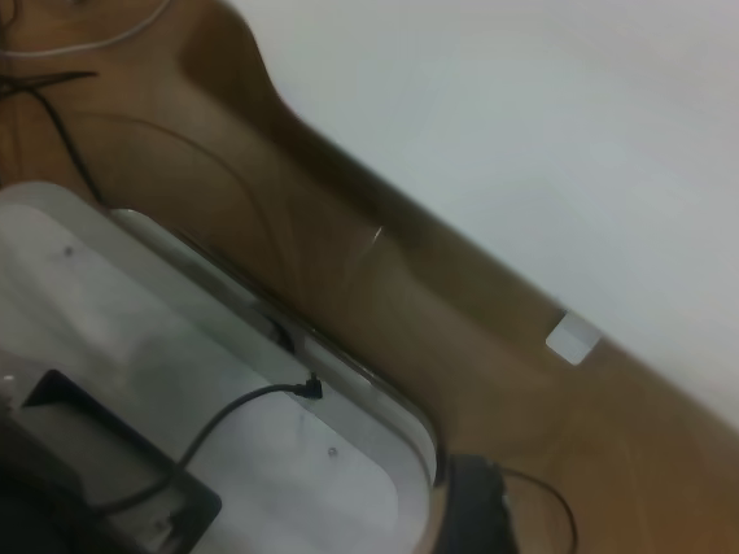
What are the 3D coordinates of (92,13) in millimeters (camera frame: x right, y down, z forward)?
(-425, -405, 1234)

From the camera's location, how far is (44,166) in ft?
4.06

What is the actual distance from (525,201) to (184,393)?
43.0 centimetres

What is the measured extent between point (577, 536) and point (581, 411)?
18.3 cm

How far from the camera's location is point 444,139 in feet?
1.22

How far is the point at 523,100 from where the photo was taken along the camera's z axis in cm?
37.1

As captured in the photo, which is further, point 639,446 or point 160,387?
point 639,446

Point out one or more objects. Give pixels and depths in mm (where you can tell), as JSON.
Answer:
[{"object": "black cable", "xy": [234, 406]}, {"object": "pale base plate", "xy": [170, 379], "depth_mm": 702}]

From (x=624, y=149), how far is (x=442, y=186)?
0.278ft

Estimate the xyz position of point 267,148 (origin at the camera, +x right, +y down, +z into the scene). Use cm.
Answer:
(-15.2, -19.3, 118.8)

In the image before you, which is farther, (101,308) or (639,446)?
(639,446)

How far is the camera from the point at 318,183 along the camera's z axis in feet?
3.85

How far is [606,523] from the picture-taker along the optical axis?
113.3cm

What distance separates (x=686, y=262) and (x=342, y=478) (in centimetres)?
42.1

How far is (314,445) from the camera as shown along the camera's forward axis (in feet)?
2.32

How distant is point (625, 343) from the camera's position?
1.200 feet

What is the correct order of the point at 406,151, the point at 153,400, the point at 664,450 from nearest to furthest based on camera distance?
the point at 406,151 < the point at 153,400 < the point at 664,450

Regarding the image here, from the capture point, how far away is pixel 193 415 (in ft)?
2.29
